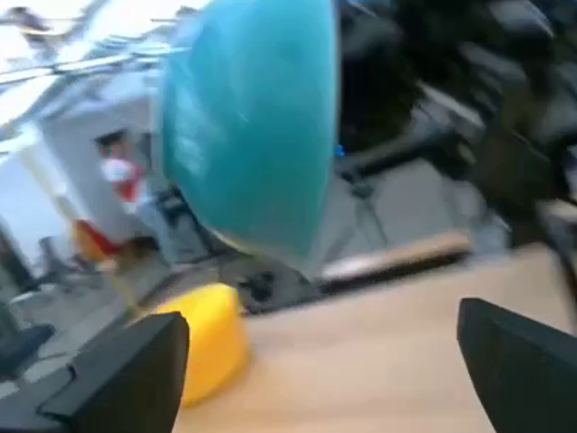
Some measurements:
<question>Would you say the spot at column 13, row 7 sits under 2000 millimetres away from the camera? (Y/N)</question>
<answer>N</answer>
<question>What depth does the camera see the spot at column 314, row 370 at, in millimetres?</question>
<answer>346 millimetres</answer>
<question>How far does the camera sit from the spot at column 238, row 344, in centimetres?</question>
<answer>40.7 centimetres</answer>
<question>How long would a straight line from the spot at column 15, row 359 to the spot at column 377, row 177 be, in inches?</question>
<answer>110.1 inches</answer>
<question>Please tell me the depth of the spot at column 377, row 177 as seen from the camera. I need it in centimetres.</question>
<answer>119.4 centimetres</answer>
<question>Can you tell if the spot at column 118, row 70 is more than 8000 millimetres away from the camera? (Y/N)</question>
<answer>N</answer>
